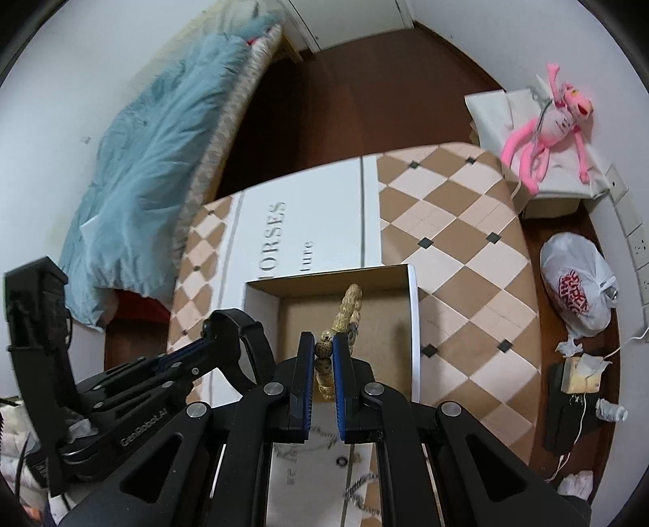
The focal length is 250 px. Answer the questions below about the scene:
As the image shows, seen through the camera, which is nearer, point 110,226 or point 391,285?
point 391,285

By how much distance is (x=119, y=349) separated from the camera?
53.00 inches

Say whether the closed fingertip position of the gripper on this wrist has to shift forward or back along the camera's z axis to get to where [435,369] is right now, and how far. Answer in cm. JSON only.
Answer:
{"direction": "forward", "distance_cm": 9.4}

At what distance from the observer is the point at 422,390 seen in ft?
0.727

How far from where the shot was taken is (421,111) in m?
0.881

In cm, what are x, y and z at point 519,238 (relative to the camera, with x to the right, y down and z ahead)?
(22.4, -4.4, 21.9)

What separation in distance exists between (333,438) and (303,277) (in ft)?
0.603

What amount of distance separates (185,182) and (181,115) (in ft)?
0.799

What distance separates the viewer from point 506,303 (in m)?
0.209

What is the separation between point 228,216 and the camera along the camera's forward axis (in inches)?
16.79

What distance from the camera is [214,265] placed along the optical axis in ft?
1.313

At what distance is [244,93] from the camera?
0.749m

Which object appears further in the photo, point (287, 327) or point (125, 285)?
point (125, 285)

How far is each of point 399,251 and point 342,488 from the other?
289 millimetres

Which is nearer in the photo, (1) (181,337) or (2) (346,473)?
(2) (346,473)

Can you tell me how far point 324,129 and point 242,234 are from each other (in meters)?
0.948

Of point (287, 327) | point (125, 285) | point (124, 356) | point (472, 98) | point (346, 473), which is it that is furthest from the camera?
point (124, 356)

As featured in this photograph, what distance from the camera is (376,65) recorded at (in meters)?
1.123

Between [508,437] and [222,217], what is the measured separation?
0.540m

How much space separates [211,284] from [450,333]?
35.9 centimetres

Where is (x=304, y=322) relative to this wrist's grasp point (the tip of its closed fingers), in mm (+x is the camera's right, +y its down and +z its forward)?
(-24, 19, 168)

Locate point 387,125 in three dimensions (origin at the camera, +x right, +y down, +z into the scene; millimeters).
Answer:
(284, -663, 928)

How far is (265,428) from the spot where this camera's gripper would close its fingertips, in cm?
7.1

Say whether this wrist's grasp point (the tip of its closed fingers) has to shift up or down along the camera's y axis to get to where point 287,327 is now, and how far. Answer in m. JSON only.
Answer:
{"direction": "down", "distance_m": 0.027}

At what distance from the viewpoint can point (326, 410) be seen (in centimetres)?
25.4

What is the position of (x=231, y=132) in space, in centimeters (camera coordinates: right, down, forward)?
(-29.7, -46.3, 67.3)

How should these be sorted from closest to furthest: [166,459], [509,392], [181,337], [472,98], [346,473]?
[166,459]
[509,392]
[346,473]
[181,337]
[472,98]
